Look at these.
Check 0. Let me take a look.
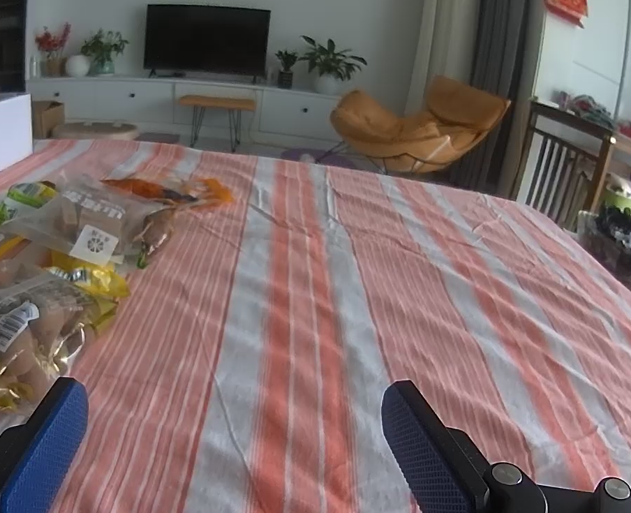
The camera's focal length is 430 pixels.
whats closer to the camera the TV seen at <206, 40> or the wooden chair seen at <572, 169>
The wooden chair
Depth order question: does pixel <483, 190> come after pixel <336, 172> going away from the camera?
Yep
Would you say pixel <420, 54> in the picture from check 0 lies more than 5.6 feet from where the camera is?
Yep
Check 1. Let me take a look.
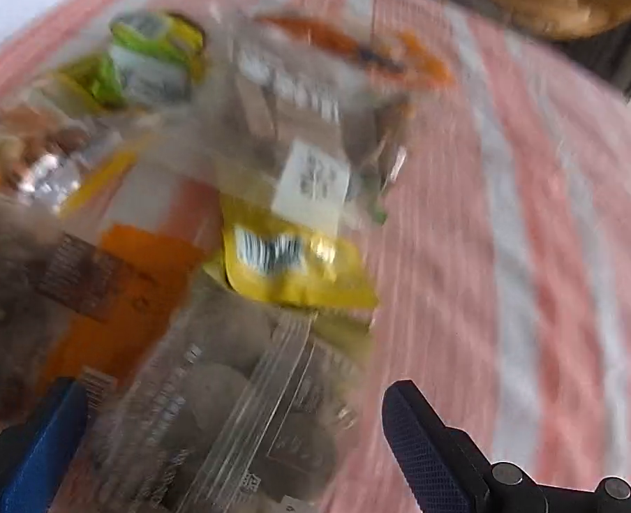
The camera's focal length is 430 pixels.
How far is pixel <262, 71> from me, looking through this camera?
Approximately 0.6 feet
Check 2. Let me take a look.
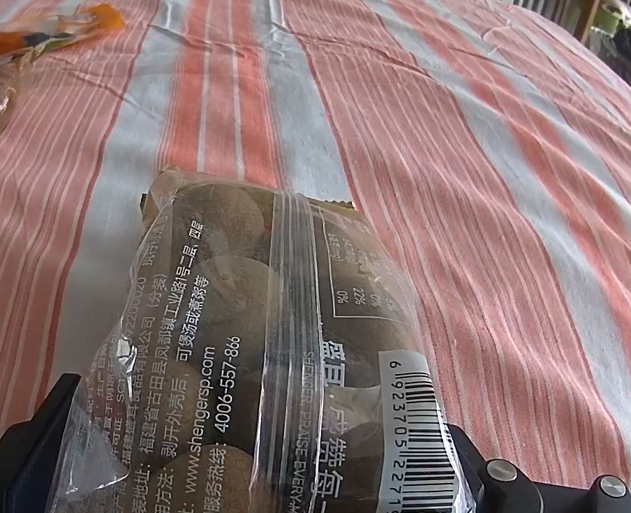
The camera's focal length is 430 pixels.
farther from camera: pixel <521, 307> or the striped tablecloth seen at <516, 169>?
The striped tablecloth seen at <516, 169>
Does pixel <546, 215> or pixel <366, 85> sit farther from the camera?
Pixel <366, 85>
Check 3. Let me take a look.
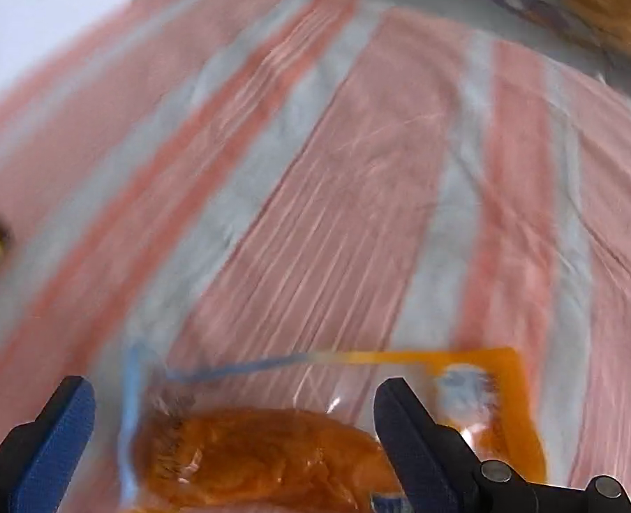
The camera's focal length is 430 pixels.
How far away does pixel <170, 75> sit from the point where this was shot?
Approximately 1.0 feet
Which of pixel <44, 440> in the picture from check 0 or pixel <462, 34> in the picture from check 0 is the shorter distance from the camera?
Pixel <44, 440> in the picture from check 0
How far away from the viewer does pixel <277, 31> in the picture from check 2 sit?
Approximately 0.9 feet
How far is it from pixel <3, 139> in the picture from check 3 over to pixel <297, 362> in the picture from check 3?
Approximately 0.9 feet
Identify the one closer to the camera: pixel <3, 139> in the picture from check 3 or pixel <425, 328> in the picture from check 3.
Pixel <425, 328> in the picture from check 3
